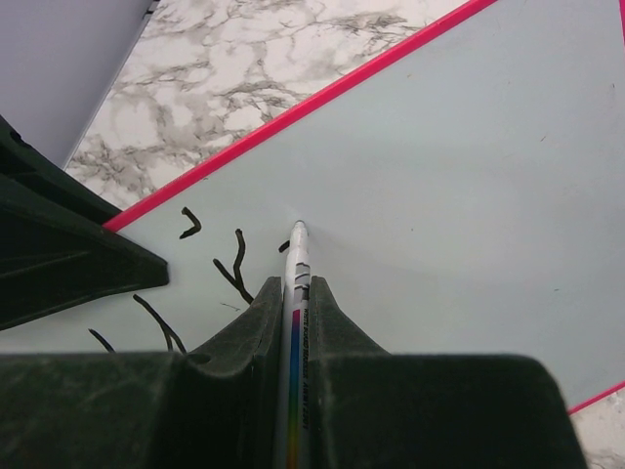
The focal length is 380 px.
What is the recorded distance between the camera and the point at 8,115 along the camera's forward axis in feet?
1.741

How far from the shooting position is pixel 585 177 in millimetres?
207

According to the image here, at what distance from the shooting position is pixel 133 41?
636mm

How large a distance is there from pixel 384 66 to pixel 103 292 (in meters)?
0.162

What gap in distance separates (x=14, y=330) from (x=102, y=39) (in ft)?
2.031

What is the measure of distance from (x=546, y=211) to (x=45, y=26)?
2.257ft

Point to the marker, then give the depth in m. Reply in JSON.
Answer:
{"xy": [295, 256], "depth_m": 0.156}

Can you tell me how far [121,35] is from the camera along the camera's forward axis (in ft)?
2.173

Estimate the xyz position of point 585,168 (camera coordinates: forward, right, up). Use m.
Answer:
(0.204, 0.146, 0.037)

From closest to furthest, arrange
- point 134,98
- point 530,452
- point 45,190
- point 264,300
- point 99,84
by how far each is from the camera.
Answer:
point 530,452 < point 264,300 < point 45,190 < point 134,98 < point 99,84

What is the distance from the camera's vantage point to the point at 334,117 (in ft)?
0.558

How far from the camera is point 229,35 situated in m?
0.572

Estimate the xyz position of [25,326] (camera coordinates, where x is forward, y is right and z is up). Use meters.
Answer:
(0.186, -0.142, -0.044)

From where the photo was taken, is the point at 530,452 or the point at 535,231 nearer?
the point at 530,452

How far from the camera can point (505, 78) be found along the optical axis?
0.176 meters

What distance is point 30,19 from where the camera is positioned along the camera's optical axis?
53.4 cm

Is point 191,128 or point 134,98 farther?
point 134,98

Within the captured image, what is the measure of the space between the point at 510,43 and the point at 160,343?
224 mm
